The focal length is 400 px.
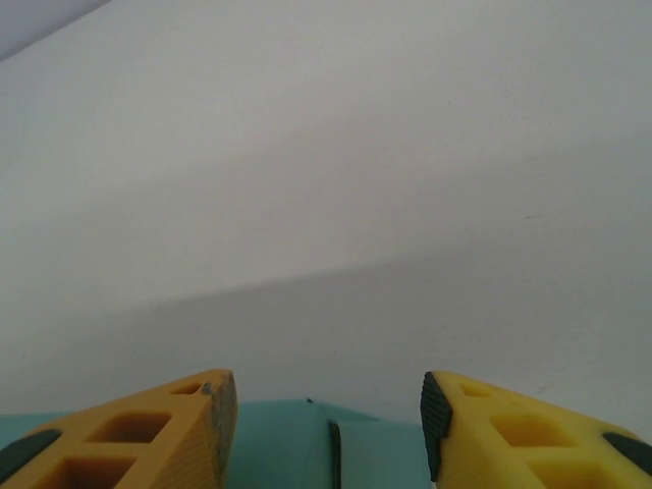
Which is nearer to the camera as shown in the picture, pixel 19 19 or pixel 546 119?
pixel 546 119

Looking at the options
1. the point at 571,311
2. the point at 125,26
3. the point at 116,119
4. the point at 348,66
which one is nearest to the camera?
the point at 571,311

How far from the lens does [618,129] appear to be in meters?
0.192

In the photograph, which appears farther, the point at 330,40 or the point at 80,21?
the point at 80,21

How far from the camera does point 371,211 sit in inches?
9.17

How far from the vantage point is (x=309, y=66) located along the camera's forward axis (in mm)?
296

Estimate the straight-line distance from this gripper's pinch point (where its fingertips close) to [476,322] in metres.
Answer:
0.119

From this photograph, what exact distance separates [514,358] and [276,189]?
17.3cm

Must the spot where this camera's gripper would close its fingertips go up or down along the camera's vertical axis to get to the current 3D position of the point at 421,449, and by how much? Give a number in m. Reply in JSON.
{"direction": "down", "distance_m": 0.059}

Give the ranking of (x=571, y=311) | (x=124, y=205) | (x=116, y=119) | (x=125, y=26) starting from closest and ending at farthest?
(x=571, y=311) → (x=124, y=205) → (x=116, y=119) → (x=125, y=26)

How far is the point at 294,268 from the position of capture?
241 mm

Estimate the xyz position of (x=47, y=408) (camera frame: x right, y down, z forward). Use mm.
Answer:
(-205, 120, 287)

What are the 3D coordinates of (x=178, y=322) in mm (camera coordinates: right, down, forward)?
(-99, 52, 264)

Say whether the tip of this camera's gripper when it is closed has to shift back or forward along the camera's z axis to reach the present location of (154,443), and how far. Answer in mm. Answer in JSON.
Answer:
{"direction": "back", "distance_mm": 31}

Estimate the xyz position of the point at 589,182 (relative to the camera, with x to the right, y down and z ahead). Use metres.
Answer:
(0.126, -0.029, 0.190)

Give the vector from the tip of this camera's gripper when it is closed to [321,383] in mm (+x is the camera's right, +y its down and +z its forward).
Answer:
(-5, 38, 117)

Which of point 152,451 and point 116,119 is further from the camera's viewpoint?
point 116,119

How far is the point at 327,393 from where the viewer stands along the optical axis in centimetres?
20.7

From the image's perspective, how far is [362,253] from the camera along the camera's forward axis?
0.743ft

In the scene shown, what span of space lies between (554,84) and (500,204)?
7.5cm

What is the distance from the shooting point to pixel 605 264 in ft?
0.576

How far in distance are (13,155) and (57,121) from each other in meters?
0.070

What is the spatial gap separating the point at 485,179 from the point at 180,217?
21.3 centimetres

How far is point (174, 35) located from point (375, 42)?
0.227 metres

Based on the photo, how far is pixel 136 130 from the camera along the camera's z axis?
1.185ft

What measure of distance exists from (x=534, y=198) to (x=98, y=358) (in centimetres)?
30.1

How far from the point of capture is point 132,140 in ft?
1.176
